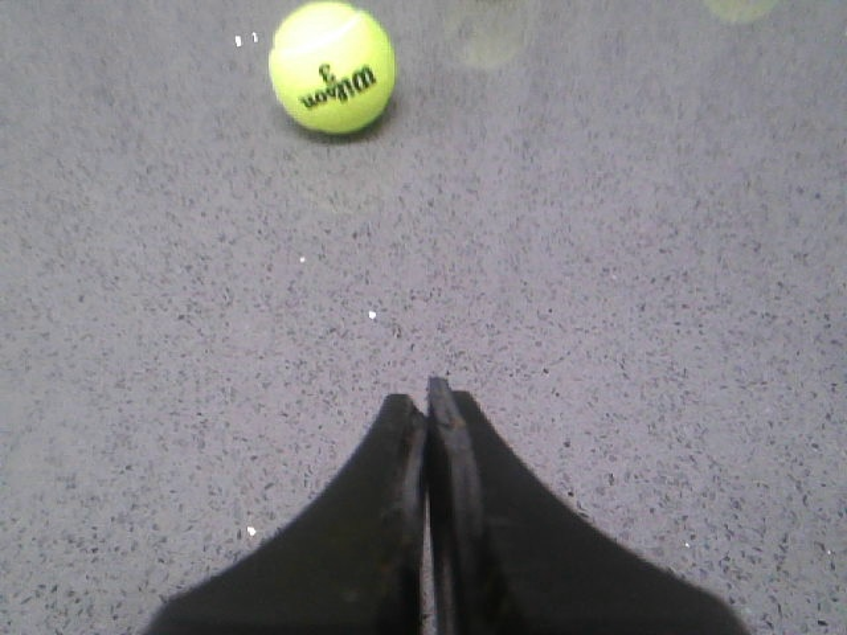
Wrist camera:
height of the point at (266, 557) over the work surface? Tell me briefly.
Its height is 16.3 centimeters.
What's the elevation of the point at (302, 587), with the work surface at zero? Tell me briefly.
It's 16.7 centimeters up.
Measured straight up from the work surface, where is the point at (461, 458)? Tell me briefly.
It's 14.6 centimeters up.
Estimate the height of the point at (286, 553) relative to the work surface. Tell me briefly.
It's 16.2 centimeters up.
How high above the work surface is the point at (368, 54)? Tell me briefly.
Its height is 5.0 centimeters.
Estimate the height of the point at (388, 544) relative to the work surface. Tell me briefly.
It's 16.0 centimeters up.
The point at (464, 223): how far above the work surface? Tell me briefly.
Its height is 0.0 centimeters.
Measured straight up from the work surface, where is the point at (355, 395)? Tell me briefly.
Its height is 0.0 centimeters.
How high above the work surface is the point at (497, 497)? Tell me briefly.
Its height is 15.3 centimeters.
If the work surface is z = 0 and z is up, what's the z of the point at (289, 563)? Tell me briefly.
Its height is 16.4 centimeters.
